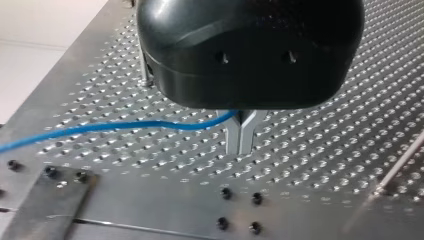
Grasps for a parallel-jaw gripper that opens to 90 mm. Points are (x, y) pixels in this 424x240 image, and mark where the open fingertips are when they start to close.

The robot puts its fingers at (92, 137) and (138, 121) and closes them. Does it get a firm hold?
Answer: No

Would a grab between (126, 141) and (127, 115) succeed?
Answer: Yes

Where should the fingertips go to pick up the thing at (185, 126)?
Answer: [[120, 138], [122, 119]]

